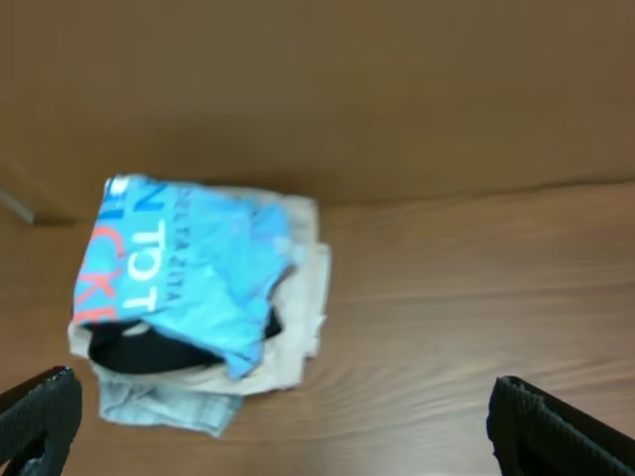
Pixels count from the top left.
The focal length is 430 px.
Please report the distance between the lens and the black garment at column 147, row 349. 431 millimeters
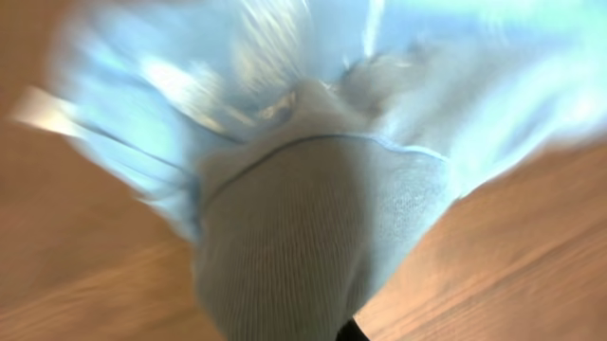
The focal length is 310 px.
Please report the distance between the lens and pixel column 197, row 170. 268 millimeters
